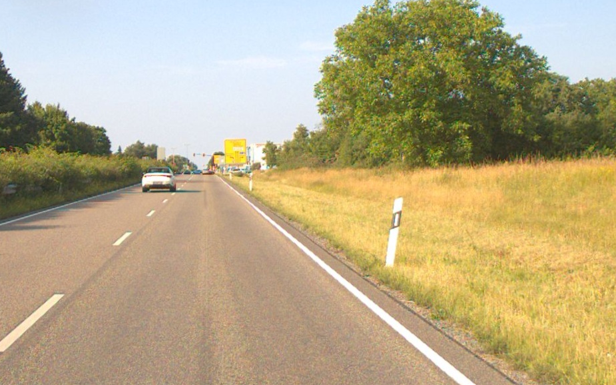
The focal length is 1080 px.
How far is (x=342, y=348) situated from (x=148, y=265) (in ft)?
25.7

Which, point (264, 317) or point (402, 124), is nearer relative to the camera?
point (264, 317)

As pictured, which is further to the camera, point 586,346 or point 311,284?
point 311,284

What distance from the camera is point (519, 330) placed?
9914mm

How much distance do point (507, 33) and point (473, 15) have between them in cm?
588

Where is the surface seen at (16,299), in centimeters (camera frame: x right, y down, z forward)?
(-330, 115, 1202)

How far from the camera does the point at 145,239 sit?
21931 mm

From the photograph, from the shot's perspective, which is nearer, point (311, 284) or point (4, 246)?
point (311, 284)

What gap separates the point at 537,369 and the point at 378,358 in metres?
1.22

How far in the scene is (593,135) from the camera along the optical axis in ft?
213

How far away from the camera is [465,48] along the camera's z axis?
201ft

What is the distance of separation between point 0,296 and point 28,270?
3223 mm

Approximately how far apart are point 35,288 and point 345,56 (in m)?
49.0

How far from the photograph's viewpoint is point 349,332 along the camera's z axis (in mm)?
10093

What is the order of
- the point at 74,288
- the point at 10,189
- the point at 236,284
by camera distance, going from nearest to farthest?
1. the point at 74,288
2. the point at 236,284
3. the point at 10,189

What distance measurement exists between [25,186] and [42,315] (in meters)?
27.7

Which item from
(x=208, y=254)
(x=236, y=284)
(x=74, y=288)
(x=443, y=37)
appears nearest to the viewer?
(x=74, y=288)

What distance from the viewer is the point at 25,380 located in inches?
292

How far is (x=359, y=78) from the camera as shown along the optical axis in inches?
2316

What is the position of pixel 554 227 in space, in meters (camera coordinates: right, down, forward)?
(5.25, 0.70, 23.39)

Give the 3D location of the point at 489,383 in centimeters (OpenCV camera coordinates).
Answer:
(130, 130, 787)

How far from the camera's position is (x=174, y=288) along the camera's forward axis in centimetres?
1346

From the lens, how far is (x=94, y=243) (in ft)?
68.5
